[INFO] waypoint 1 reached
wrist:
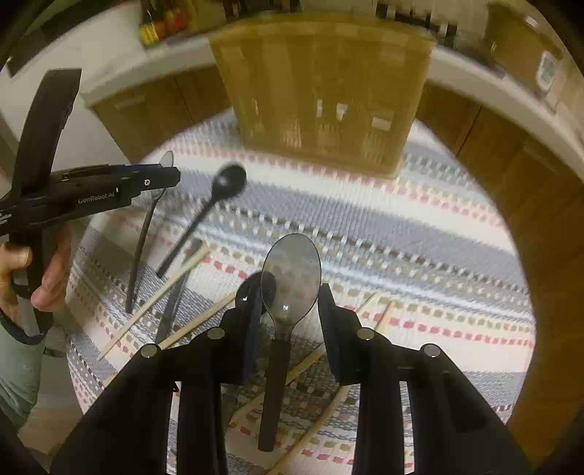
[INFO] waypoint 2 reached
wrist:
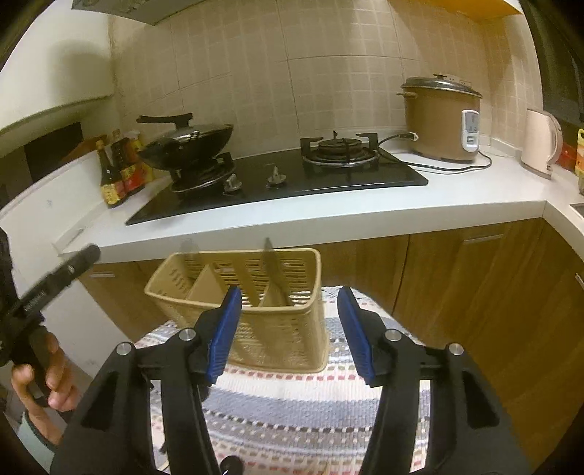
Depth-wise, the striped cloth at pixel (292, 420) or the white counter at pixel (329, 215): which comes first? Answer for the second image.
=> the striped cloth
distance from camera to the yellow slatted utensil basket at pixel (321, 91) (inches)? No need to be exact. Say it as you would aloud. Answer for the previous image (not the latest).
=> six inches
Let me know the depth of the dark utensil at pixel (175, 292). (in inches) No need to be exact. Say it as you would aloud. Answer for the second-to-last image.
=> seven inches
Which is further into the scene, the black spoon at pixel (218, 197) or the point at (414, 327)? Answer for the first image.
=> the black spoon at pixel (218, 197)
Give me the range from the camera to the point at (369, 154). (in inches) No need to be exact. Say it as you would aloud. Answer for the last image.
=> twenty-two inches
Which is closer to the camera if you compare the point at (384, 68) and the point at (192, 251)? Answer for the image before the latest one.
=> the point at (384, 68)
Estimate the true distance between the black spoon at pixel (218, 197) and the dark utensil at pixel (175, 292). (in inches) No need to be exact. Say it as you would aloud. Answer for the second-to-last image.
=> four inches
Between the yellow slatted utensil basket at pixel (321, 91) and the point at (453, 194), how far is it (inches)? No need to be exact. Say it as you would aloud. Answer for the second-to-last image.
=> seven inches
